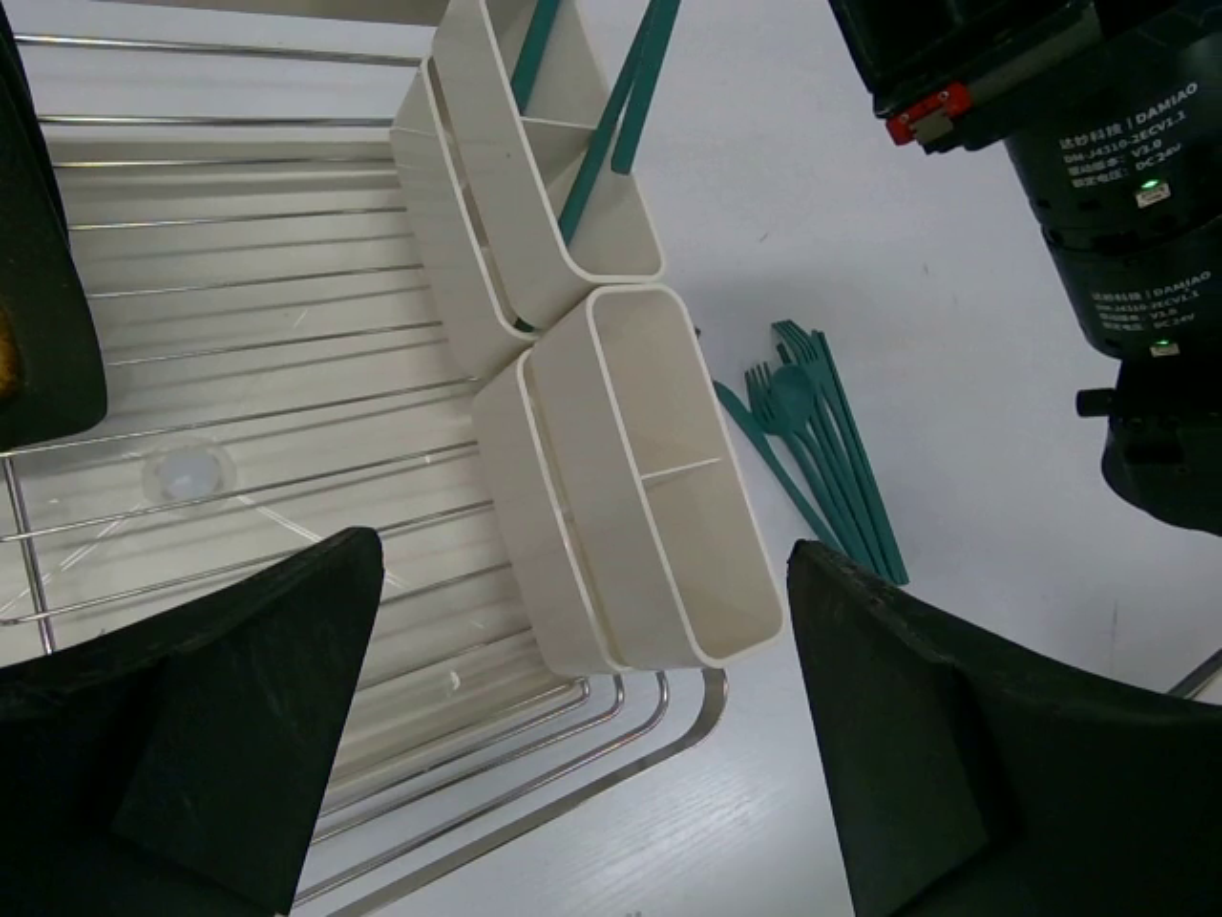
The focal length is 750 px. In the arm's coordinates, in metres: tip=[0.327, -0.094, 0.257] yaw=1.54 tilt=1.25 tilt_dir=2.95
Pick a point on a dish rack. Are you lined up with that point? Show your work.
Dish rack: pixel (291, 396)
Going straight down, the gripper lands at: (377, 644)
Gap right in the image ≈ -0.054 m
Gap up in the image ≈ 0.111 m
Image right, in the arm's axes = (cos(yaw), sin(yaw)) = (cos(1.54), sin(1.54)) = (0.031, 1.000)
Image up, in the arm's axes = (-sin(yaw), cos(yaw)) = (-1.000, 0.031)
Move = gap right * image right + gap up * image up = -0.054 * (0.031, 1.000) + 0.111 * (-1.000, 0.031) = (-0.113, -0.051) m
New position = tip + move = (0.327, -0.094) + (-0.113, -0.051) = (0.214, -0.145) m
Length of the move = sqrt((-0.113)^2 + (-0.051)^2) = 0.124 m
Lined up (within 0.02 m)? 0.124 >= 0.02, so no
